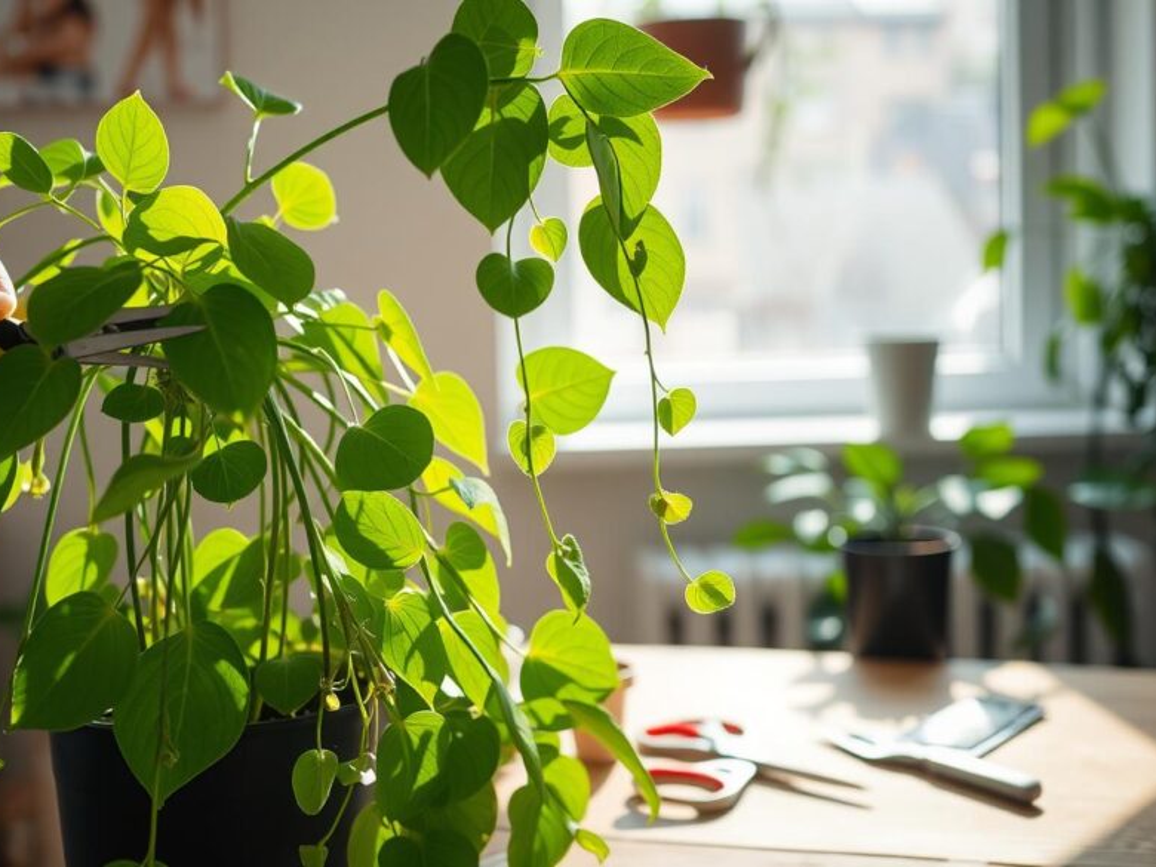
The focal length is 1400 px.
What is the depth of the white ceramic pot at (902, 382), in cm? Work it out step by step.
Edges: (902, 336), (902, 442)
Real size parallel to the image plane ≈ 18.1 cm
Apparent size = 442 − 336 = 106 px
Depth = focal length × real size / apparent size = 1400 × 18.1 / 106 = 239.1 cm
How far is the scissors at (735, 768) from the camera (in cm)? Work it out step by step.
Edges: (637, 737), (864, 787)
Real size parallel to the image plane ≈ 18.2 cm
Apparent size = √((864 − 637)² + (787 − 737)²) = 232 px
Depth = focal length × real size / apparent size = 1400 × 18.2 / 232 = 109.8 cm
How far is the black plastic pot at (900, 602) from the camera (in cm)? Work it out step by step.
Edges: (916, 527), (916, 662)
Real size parallel to the image plane ≈ 13.6 cm
Apparent size = 662 − 527 = 135 px
Depth = focal length × real size / apparent size = 1400 × 13.6 / 135 = 141.0 cm
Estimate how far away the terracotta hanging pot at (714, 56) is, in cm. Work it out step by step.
Edges: (638, 25), (776, 25)
Real size parallel to the image plane ≈ 20.3 cm
Apparent size = 776 − 638 = 138 px
Depth = focal length × real size / apparent size = 1400 × 20.3 / 138 = 205.9 cm
